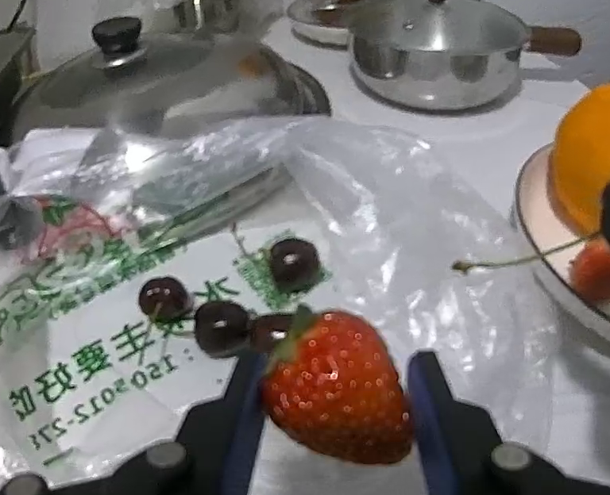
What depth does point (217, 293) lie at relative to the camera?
0.266 metres

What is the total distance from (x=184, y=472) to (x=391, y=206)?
0.622 ft

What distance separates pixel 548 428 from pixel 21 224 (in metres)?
0.298

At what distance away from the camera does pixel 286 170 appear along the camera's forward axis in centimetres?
27.6

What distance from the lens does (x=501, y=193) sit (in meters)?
0.311

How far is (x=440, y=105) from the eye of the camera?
376mm

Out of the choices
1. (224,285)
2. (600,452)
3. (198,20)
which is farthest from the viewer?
(198,20)

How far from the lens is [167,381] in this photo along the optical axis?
0.226m

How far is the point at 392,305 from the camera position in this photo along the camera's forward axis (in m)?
0.236

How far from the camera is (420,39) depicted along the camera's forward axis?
367 mm

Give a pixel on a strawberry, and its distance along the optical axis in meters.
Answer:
[337, 397], 0.097 meters

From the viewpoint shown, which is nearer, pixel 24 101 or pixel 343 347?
pixel 343 347

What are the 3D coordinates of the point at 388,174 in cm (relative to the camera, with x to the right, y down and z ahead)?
(4.3, -3.8, 24.7)

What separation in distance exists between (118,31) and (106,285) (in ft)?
0.650

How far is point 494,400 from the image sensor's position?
189 mm

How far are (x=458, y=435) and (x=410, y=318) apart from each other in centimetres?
14.5

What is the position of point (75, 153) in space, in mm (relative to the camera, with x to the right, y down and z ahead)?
(-133, -53, 254)

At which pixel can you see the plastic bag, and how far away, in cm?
(417, 207), 23.2 cm

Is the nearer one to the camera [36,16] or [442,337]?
[442,337]
